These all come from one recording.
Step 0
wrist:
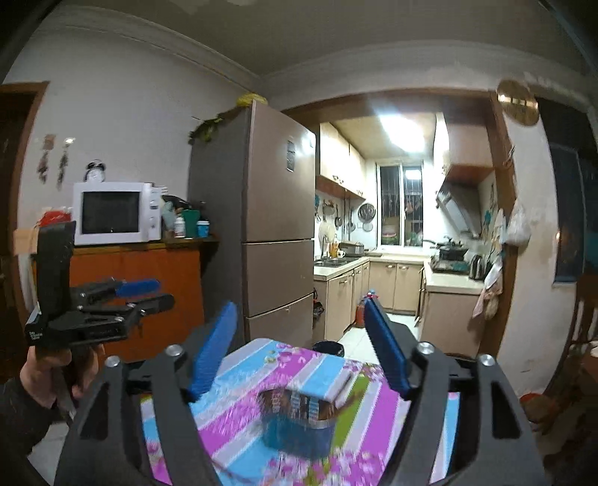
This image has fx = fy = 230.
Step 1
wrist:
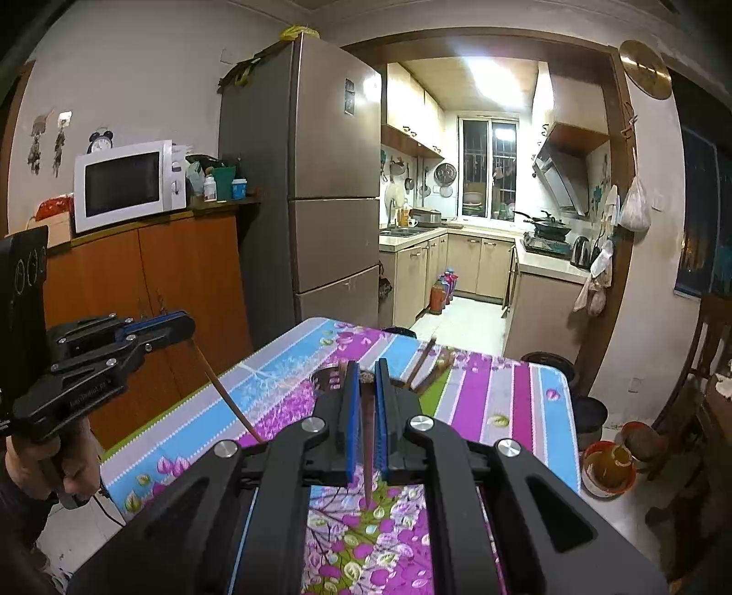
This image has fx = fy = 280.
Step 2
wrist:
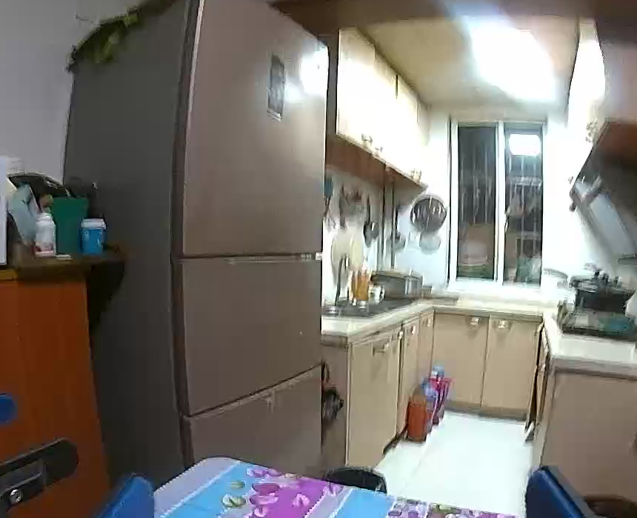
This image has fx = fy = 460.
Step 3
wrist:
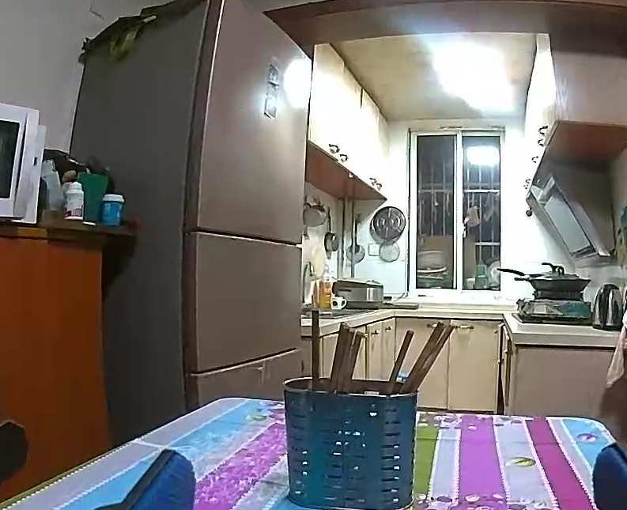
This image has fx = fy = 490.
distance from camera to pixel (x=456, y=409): 11 ft
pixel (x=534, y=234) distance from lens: 11 ft
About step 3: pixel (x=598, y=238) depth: 7 ft
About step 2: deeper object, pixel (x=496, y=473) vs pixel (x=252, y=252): pixel (x=496, y=473)
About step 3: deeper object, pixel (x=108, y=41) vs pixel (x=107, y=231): pixel (x=108, y=41)
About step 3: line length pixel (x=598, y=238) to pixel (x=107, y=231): 7 ft
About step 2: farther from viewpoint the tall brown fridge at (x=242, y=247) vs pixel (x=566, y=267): pixel (x=566, y=267)
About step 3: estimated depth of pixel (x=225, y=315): 4 ft
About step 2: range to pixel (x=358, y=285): 10 ft
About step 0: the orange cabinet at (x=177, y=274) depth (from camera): 3 ft
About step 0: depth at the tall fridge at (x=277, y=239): 4 ft
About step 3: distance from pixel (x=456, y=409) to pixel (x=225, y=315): 8 ft
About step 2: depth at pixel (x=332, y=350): 6 ft
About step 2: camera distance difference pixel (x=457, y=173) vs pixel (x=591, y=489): 7 ft
